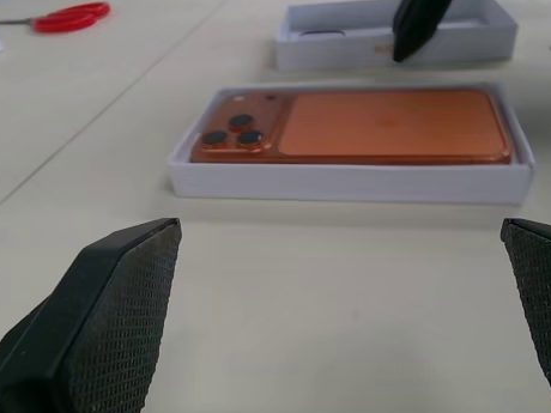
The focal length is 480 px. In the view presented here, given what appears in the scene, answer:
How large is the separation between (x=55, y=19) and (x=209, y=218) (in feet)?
1.455

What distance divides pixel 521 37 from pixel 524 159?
0.223 metres

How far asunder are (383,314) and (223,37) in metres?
0.363

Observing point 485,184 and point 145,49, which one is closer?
point 485,184

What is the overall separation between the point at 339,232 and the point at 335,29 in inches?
10.28

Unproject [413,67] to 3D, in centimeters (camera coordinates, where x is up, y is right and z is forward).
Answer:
(10.5, 10.5, 34.9)

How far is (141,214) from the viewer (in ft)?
0.805

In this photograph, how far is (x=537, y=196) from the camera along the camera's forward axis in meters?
0.216

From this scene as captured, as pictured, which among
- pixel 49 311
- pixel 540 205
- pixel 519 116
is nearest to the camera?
pixel 49 311

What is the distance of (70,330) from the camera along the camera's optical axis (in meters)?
0.062

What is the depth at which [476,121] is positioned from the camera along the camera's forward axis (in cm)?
23.9

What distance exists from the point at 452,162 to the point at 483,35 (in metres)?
0.171

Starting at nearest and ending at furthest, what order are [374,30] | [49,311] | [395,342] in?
1. [49,311]
2. [395,342]
3. [374,30]

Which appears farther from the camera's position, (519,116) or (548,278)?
(519,116)

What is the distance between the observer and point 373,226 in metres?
0.215

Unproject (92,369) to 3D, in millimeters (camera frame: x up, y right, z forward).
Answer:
(-22, -24, 64)

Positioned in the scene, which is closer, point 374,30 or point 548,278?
point 548,278

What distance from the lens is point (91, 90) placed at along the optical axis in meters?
0.387

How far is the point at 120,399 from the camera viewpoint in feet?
0.235

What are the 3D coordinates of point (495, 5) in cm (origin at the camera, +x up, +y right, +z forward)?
(16.6, 18.1, 37.4)

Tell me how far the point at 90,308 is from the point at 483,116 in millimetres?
230

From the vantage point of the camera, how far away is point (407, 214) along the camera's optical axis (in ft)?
0.716

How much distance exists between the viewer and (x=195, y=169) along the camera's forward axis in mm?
241
